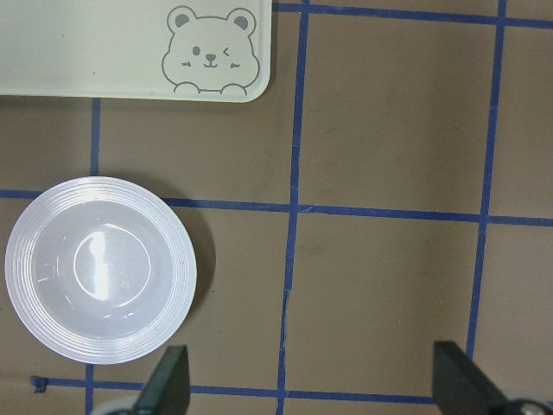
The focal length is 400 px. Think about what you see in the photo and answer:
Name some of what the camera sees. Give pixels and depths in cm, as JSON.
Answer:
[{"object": "pale tray", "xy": [87, 51], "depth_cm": 47.5}, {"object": "empty white round plate", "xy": [99, 280], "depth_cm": 49.5}]

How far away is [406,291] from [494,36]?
33.0cm

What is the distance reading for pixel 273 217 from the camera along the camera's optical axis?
1.627 ft

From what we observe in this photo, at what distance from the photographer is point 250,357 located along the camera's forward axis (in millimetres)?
509

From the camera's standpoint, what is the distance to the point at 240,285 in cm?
50.2

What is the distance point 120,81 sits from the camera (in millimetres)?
478

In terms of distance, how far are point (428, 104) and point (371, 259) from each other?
20.4cm

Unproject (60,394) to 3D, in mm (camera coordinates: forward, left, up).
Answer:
(510, 284, -244)

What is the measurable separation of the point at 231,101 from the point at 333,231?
0.202 m

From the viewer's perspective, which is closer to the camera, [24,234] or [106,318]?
[24,234]

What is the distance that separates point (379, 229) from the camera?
49.9 centimetres

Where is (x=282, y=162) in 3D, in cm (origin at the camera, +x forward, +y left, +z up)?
(49.1, 0.0, 5.2)

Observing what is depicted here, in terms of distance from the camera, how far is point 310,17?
1.566 feet

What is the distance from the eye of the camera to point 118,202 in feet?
1.530

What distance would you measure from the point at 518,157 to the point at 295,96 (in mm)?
288

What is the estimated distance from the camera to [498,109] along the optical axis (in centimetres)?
48.9
